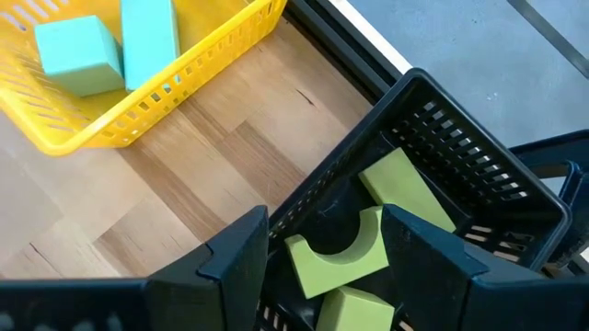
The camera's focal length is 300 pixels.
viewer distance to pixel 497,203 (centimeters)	17.6
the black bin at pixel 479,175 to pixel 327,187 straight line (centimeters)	8.8
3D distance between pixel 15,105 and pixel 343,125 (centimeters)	16.6
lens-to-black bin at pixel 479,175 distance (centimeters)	17.1
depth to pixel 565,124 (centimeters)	121.2
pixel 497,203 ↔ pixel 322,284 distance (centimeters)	11.5
